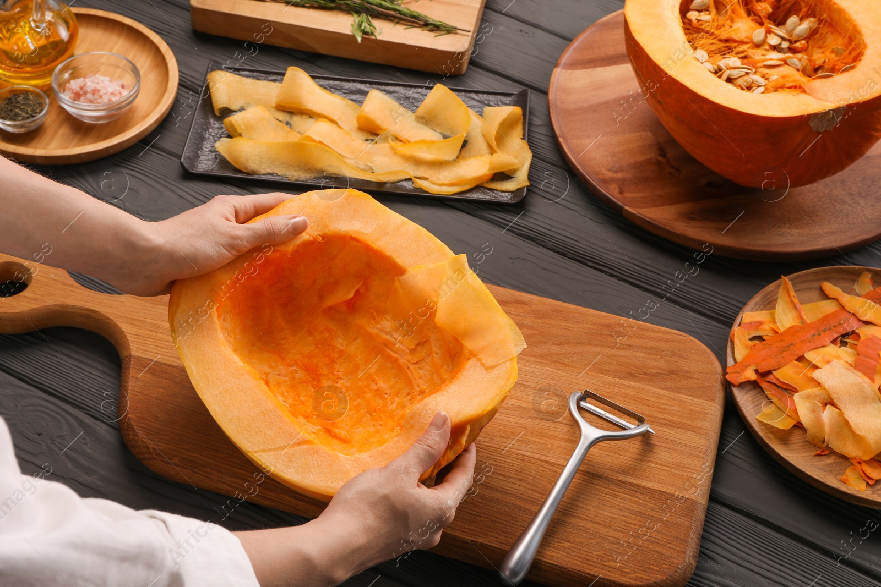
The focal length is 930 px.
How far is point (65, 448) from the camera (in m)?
0.676
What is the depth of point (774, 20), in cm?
80.4
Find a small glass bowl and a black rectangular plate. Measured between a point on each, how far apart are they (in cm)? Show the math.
Small glass bowl: at (97, 69), depth ≈ 83.2 cm
Black rectangular plate: at (355, 92), depth ≈ 86.3 cm
Difference in the image plane ≈ 22.9 cm
Depth difference = 86.3 − 83.2 = 3.1 cm
Distance = √(difference in the image plane² + depth difference²) = √(22.9² + 3.1²) = 23.1 cm
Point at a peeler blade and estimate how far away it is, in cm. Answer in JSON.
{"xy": [607, 413], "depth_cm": 67.0}
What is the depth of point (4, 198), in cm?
59.4
